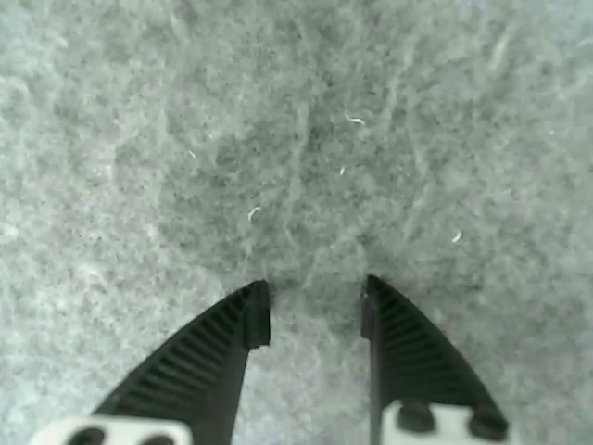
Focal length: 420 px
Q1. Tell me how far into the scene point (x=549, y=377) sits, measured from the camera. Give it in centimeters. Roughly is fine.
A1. approx. 13 cm

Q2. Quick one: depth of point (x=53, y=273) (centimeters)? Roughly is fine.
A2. approx. 12 cm

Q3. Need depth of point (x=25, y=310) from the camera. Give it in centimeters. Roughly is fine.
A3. approx. 12 cm

